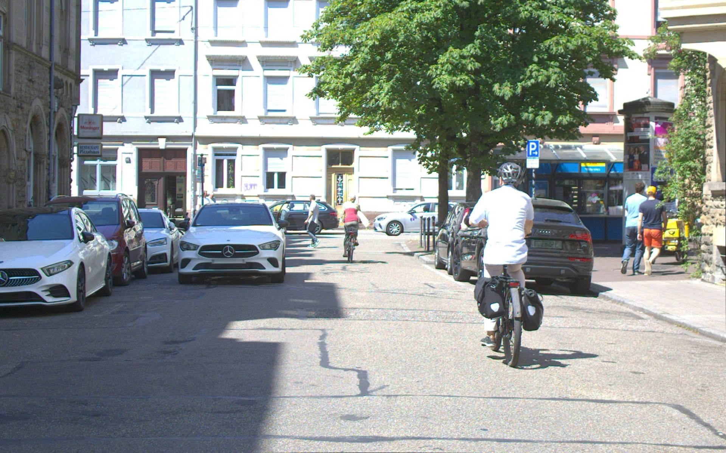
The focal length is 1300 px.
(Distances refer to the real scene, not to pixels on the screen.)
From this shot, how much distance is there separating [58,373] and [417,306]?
705 centimetres

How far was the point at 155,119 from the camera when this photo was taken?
198ft

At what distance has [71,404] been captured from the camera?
9709 millimetres

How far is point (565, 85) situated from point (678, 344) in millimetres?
18143

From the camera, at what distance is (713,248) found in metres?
24.7

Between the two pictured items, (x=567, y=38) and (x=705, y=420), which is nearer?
(x=705, y=420)

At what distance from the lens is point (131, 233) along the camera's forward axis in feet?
72.3

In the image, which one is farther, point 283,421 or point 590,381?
point 590,381

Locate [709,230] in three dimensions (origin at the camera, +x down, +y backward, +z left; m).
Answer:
(0.17, -24.66, -6.65)

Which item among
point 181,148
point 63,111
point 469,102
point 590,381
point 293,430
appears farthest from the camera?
point 181,148

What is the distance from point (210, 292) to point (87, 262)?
9.91ft

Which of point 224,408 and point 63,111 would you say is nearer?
point 224,408

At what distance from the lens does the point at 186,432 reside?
27.3 ft

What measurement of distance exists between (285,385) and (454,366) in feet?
5.84

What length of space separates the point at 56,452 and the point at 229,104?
53528mm

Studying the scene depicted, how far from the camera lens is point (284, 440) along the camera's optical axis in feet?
26.2

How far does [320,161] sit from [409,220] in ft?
31.6

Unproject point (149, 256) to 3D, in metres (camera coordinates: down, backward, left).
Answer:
(0.62, -23.77, 3.88)

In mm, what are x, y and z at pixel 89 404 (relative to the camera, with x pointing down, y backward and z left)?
(1355, -9666, 2020)

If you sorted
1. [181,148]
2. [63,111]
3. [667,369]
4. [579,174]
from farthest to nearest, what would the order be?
[181,148] > [579,174] > [63,111] > [667,369]

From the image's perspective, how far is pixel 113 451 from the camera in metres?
7.71

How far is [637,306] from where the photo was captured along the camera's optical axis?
19.5 m

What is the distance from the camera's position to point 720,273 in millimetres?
23446
